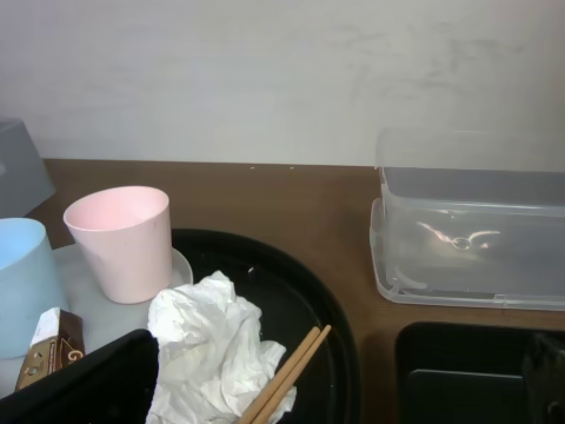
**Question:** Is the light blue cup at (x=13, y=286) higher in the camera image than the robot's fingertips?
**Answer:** Yes.

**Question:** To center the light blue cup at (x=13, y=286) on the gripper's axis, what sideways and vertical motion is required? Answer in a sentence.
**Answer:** The alignment correction needed for the light blue cup at (x=13, y=286) in the gripper's own frame is 21.7 cm to the left and 8.0 cm down.

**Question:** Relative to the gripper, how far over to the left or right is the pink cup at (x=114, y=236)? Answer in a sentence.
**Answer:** To line the gripper up with the pink cup at (x=114, y=236), it needs to move 16.8 cm to the left.

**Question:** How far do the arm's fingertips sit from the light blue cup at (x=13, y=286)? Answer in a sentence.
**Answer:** The light blue cup at (x=13, y=286) sits 26.8 cm from the gripper's fingertips.

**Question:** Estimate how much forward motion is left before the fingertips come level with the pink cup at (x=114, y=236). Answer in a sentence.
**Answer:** Measured along the approach axis, the fingertips are short of the pink cup at (x=114, y=236) by 17.8 cm.

